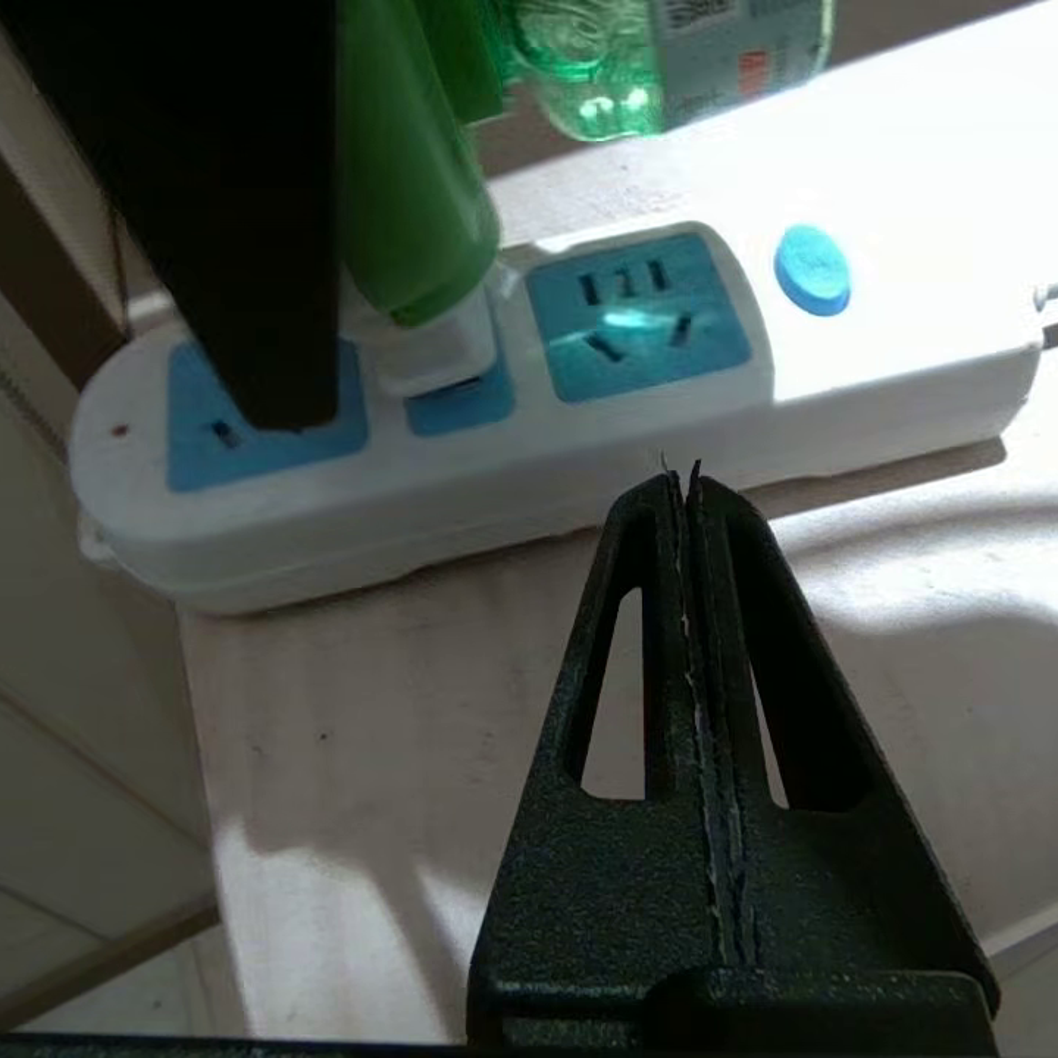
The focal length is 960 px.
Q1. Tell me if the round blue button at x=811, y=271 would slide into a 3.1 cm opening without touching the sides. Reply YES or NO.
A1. YES.

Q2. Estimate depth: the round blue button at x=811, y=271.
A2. 19.5 cm.

